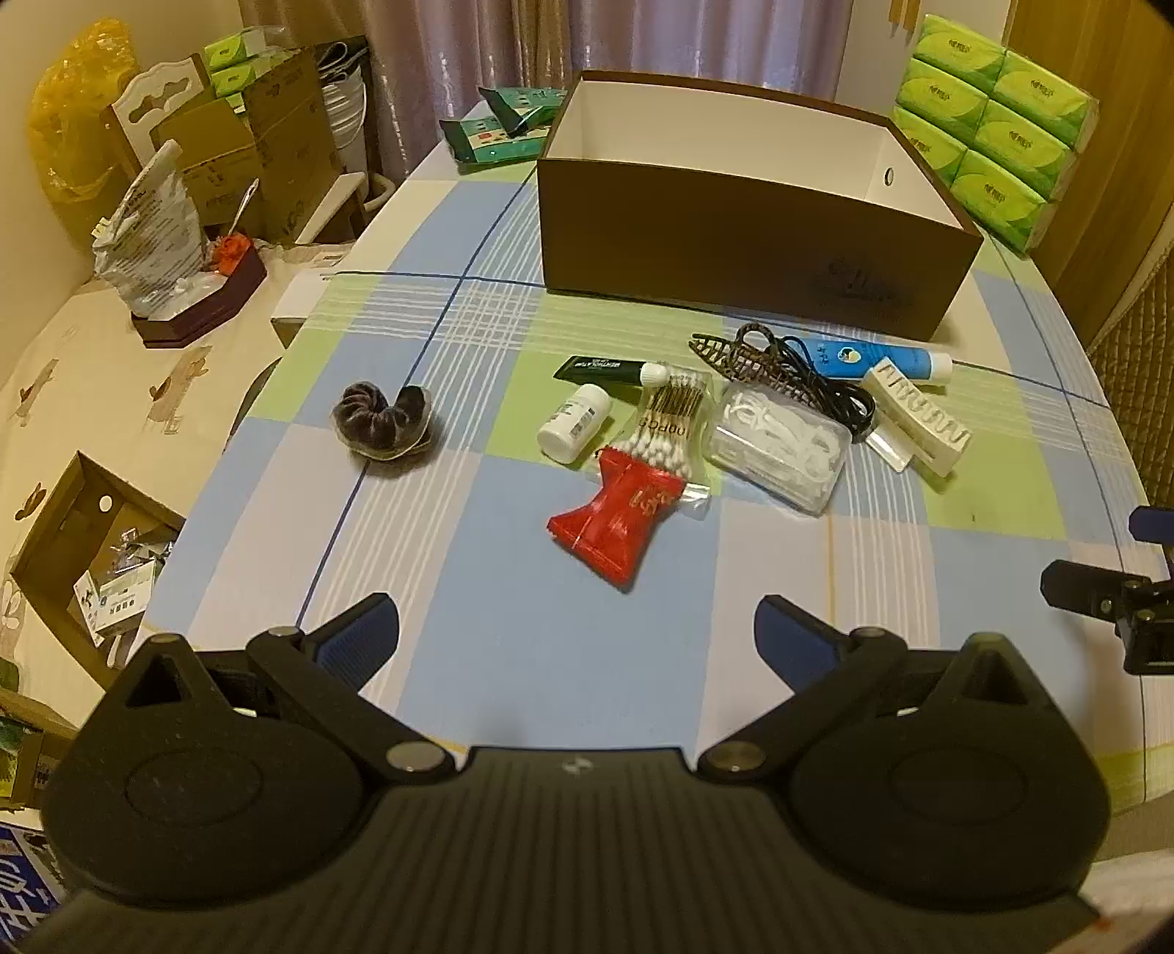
**Question:** What is the position of the small white bottle in cm, measured from the camera along the axes x forward, y right, z down?
**Answer:** (32.0, -0.2, -2.6)

**Question:** x, y, z in cm of the dark scrunchie relative to the camera (x forward, y right, z down)?
**Answer:** (30.5, -11.3, -2.4)

**Question:** Express the location of the red packet relative to the camera as a 3D vector in cm, with the axes being x forward, y right, z down.
**Answer:** (28.4, 2.1, 2.4)

**Question:** Using a camera-centered coordinate system with x forward, y right, z down, where is the dark tube, in cm?
**Answer:** (35.7, 1.4, -6.5)

